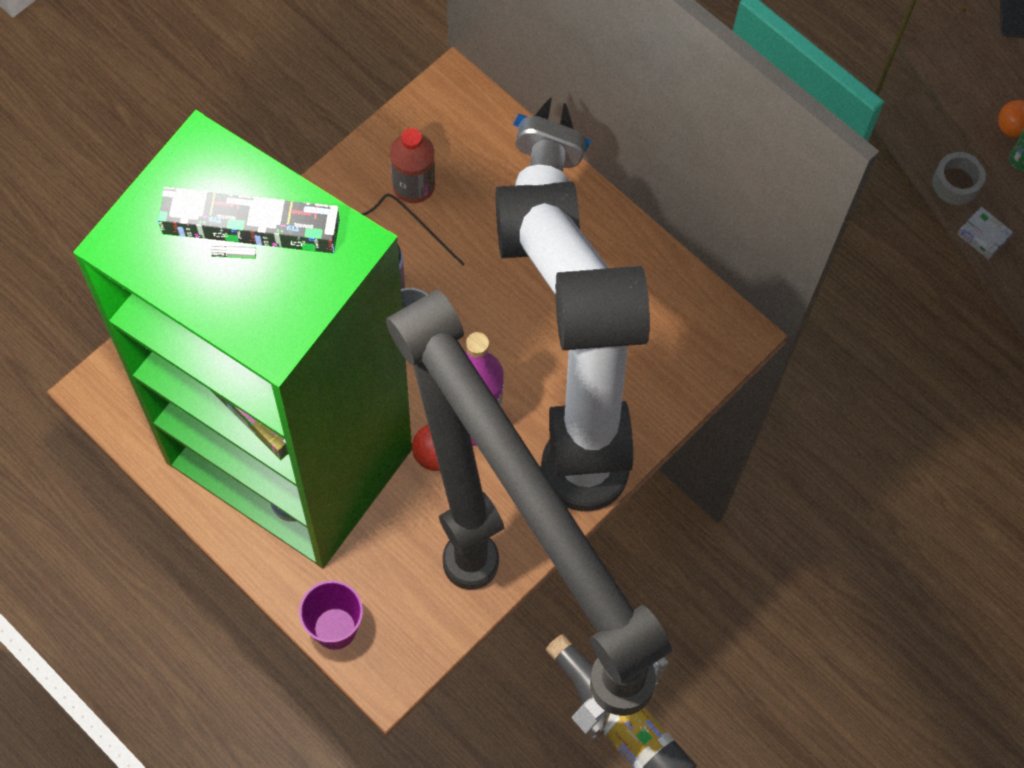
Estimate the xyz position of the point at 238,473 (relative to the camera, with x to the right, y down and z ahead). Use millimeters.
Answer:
(-375, 123, 2533)

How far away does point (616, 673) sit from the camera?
6.620ft

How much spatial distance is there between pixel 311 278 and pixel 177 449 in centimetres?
71.5

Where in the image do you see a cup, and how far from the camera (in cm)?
(331, 614), 264.7 cm

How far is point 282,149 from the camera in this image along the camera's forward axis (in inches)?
156.18

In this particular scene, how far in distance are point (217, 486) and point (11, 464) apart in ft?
3.702

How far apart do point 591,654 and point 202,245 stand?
1706 millimetres

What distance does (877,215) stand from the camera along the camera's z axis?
3944mm

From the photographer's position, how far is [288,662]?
354.7 cm

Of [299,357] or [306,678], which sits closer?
[299,357]

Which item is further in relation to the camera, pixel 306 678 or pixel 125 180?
pixel 125 180

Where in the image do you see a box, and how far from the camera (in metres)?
(249,220), 2.059 metres

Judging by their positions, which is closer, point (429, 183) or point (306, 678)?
point (429, 183)

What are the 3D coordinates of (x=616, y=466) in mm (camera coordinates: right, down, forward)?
(147, 116, 2593)

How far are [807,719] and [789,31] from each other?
4.349ft

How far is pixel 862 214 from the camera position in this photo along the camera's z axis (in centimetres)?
394.4

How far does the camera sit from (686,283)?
286.4 centimetres

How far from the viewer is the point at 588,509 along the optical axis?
270.6cm

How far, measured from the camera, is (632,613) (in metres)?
2.034
